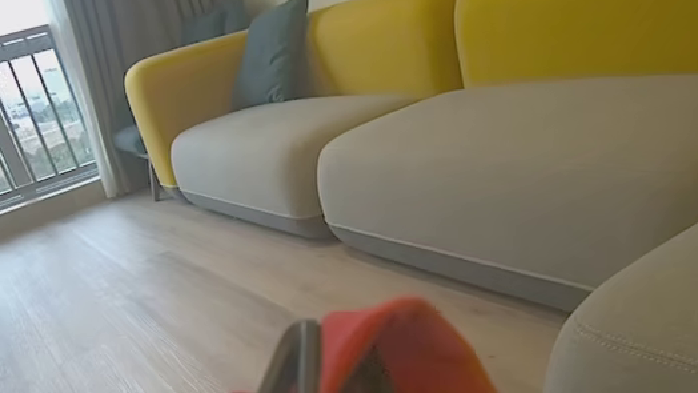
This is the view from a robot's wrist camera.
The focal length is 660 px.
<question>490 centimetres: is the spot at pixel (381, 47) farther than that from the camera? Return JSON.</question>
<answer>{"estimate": false}</answer>
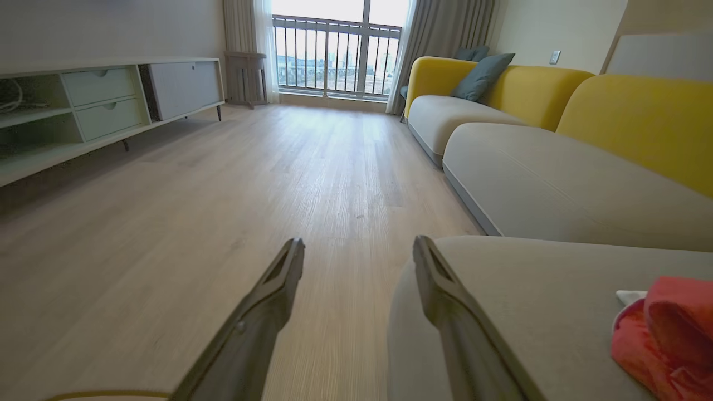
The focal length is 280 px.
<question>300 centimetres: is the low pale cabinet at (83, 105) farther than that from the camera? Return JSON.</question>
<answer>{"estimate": false}</answer>
